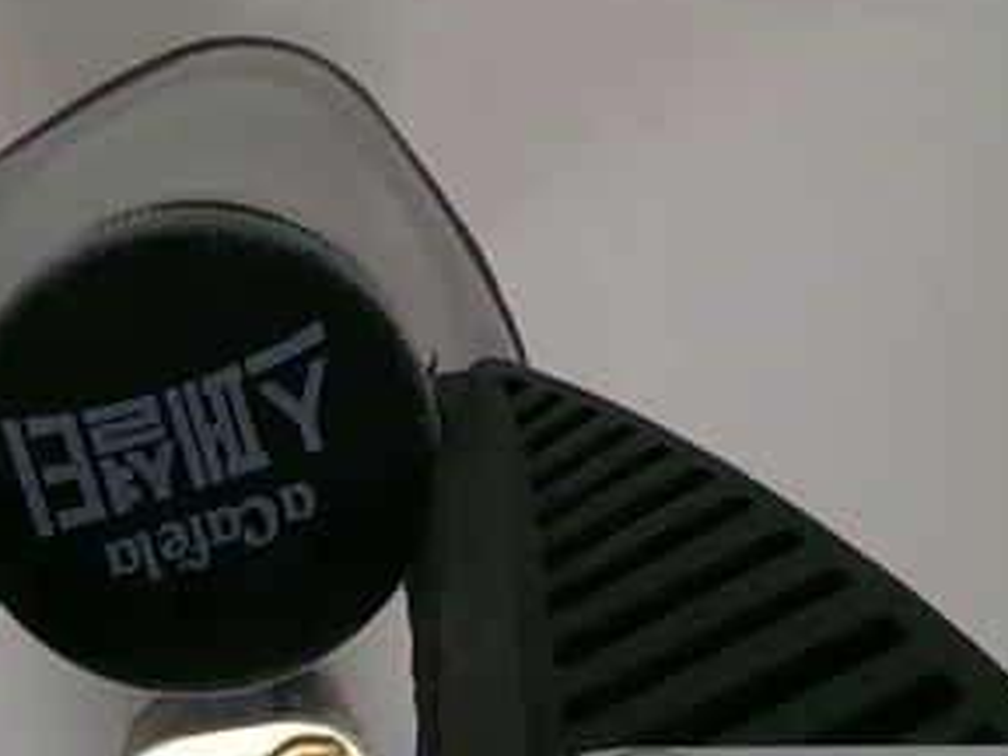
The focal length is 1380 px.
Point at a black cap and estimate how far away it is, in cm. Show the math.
Location: (197, 432)
Endpoints: (74, 245), (316, 655)
Span in the image = √((316 − 74)² + (655 − 245)²) = 476 px
Real span ≈ 3.9 cm
Depth = focal length × real span ÷ span in the image = 1380 × 3.9 ÷ 476 = 11.3 cm
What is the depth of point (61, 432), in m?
0.108
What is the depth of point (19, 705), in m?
0.307
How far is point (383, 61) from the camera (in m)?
0.305
